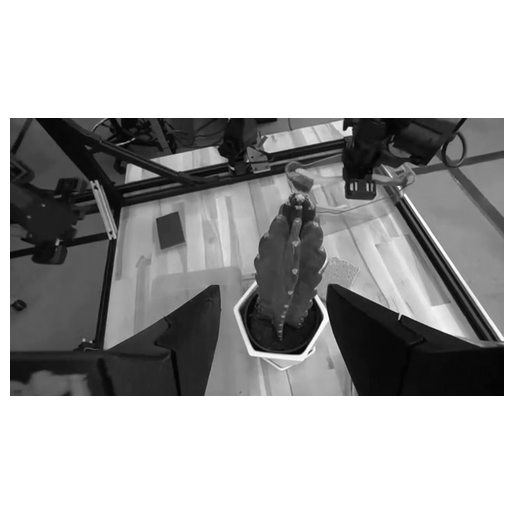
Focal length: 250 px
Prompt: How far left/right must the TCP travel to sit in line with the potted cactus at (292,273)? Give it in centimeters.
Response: right by 2.1 centimeters

